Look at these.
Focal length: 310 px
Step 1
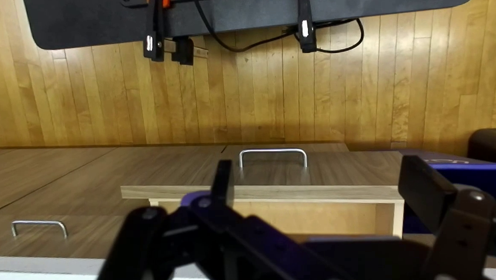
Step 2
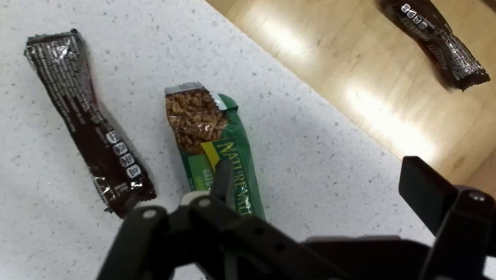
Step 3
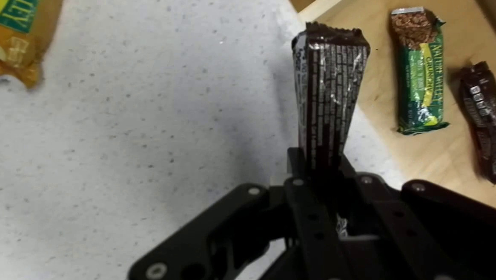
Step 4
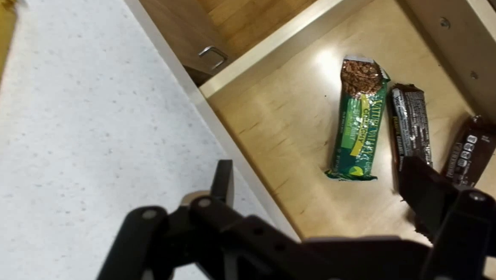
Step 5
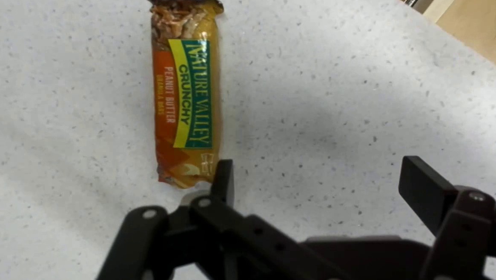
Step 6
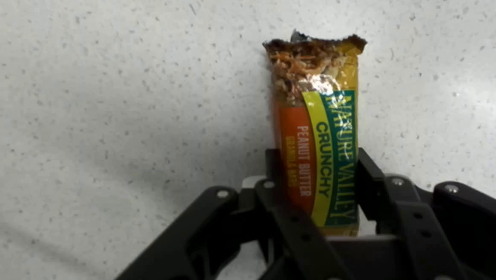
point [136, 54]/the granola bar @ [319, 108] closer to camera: granola bar @ [319, 108]
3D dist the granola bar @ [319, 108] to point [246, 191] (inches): 2
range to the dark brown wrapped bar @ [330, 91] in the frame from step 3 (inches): 5
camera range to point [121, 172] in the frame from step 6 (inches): 8
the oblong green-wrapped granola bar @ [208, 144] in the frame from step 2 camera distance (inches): 8
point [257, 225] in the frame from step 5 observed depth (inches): 4
